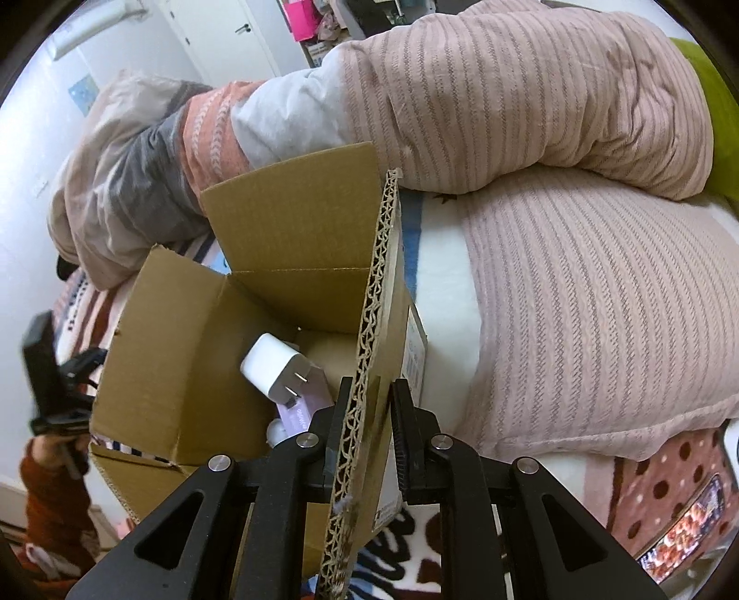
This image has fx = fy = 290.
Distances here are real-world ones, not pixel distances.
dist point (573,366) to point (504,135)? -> 0.186m
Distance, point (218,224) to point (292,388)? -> 0.134m
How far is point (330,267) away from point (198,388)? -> 0.133m
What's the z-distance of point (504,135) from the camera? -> 0.183m
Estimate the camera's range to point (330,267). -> 0.175m
